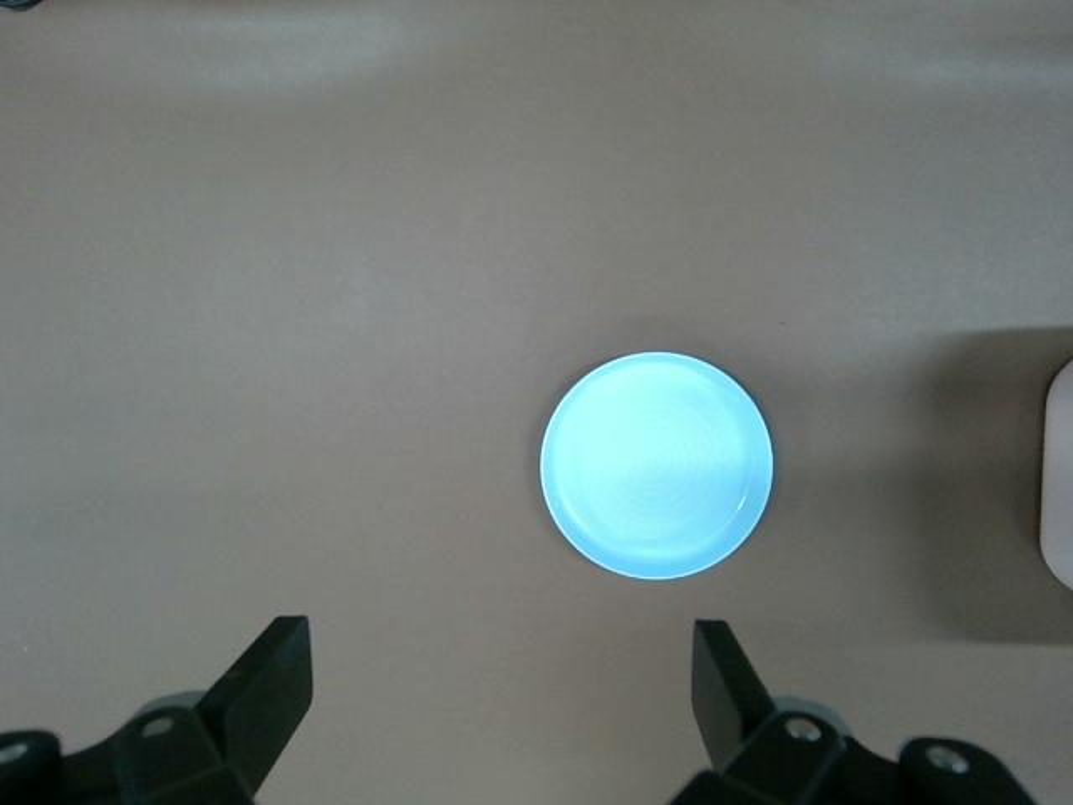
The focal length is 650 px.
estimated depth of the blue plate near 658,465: 53.2cm
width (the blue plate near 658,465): 18.5cm
